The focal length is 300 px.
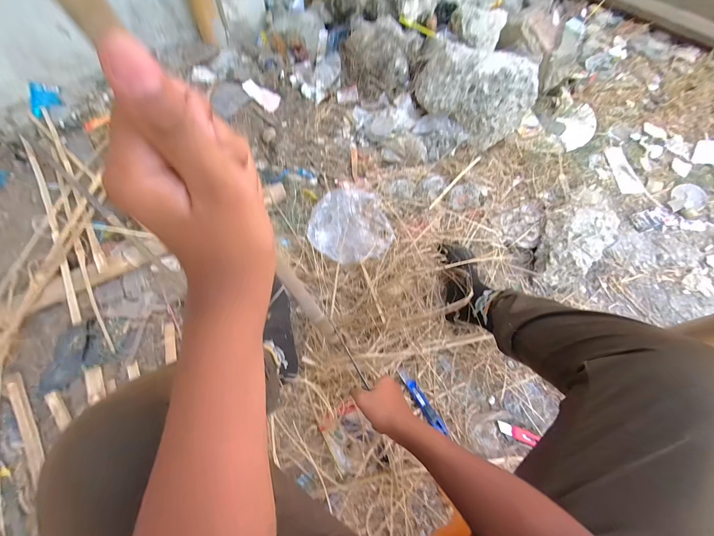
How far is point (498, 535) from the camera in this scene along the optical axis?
0.952 feet

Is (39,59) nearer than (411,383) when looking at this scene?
No

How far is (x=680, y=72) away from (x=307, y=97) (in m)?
1.36

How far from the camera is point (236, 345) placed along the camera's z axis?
0.595 ft

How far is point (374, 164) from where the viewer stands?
3.063ft

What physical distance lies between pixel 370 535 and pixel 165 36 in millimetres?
1518

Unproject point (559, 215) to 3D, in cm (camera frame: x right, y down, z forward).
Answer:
(56.7, -14.6, 84.4)

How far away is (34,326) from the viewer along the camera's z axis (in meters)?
0.66

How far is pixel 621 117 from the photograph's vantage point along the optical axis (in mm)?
1036

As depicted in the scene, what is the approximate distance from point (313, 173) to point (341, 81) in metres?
0.41

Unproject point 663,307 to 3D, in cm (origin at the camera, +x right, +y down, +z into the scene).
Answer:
(80.4, 10.5, 79.3)

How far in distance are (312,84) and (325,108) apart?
12.6cm

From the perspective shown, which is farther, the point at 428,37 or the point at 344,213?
the point at 428,37

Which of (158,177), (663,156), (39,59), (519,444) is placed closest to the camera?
(158,177)

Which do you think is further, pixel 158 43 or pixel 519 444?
pixel 158 43

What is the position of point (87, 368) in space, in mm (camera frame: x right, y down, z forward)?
(-559, 209, 625)

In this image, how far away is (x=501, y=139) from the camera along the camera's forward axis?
98.2cm

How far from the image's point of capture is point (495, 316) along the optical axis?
1.926ft

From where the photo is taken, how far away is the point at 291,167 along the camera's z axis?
88.8 cm

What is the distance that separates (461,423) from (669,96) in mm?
1380

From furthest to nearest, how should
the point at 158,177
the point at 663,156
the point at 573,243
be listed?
the point at 663,156, the point at 573,243, the point at 158,177

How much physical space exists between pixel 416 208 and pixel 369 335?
0.39 metres

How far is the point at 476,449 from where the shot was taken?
2.054 ft
